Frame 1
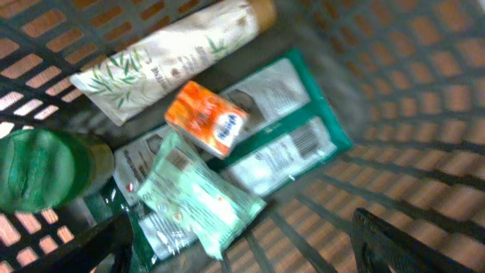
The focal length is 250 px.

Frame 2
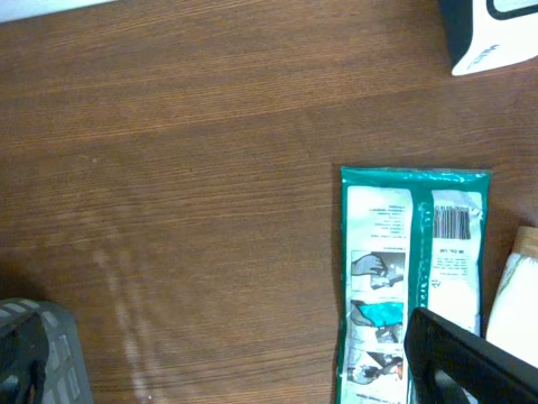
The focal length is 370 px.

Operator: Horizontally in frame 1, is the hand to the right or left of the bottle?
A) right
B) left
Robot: A
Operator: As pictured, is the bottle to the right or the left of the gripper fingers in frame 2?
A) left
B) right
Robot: B
